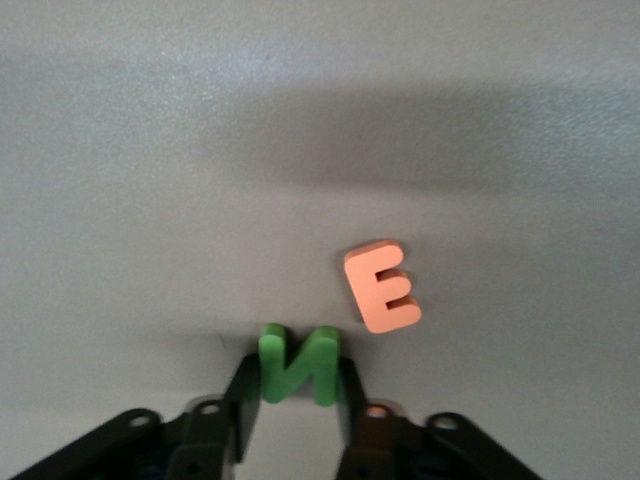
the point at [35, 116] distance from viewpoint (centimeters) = 13.1
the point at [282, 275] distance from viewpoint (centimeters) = 14.5
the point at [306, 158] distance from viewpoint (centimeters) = 13.2
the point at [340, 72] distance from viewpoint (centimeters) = 12.3
